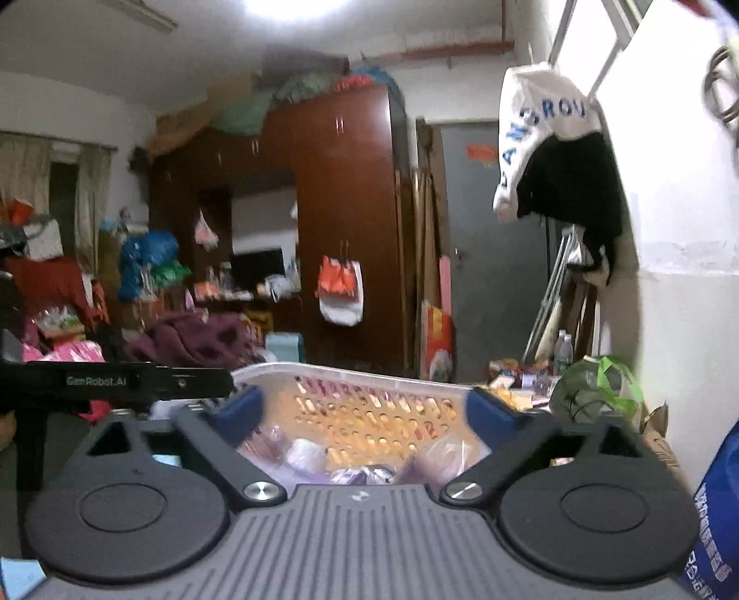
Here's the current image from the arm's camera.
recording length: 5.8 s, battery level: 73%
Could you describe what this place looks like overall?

It's a cluttered indoor room with white walls, a lit ceiling and a tall brown cabinet with things piled on top. Bags, clothes and boxes are scattered around, and there's a grey door towards the back. In the foreground, a dark two-fingered gripper is in front of a pale container with items in it.

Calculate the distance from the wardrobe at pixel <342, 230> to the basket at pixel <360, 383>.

2.16 metres

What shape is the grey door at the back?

It's a tall, upright rectangle.

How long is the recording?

5.8 s

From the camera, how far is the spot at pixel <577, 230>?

1.02 metres

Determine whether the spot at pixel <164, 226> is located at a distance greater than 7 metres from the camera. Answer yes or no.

no

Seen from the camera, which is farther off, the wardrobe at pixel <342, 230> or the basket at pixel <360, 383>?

the wardrobe

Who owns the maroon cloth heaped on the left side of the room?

Can't tell from the photo.

